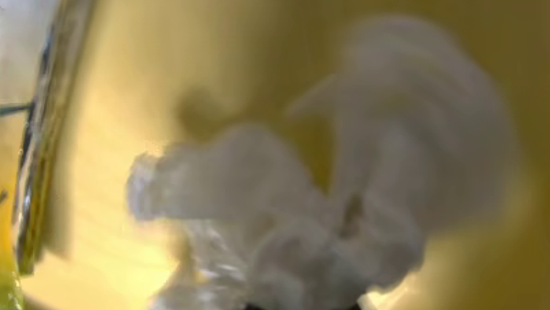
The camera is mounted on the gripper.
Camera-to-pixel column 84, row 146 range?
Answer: 10.5 cm
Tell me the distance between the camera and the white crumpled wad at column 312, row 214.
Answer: 8.2 cm
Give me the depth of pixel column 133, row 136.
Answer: 10.3 cm
